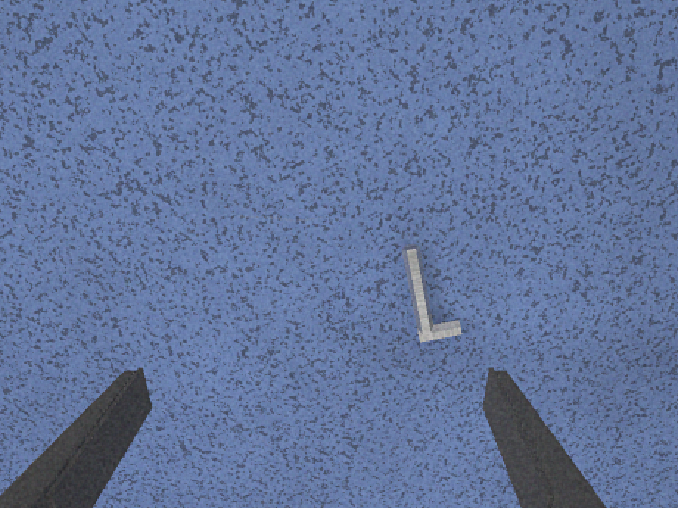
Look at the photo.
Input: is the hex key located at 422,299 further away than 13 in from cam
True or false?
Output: false
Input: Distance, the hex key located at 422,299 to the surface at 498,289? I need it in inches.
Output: approx. 1.2 in
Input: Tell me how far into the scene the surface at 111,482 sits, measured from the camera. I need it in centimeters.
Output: approx. 20.8 cm
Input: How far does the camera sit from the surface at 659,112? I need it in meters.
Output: approx. 0.137 m
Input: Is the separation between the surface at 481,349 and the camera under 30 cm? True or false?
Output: true
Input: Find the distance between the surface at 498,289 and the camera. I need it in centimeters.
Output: approx. 16.3 cm
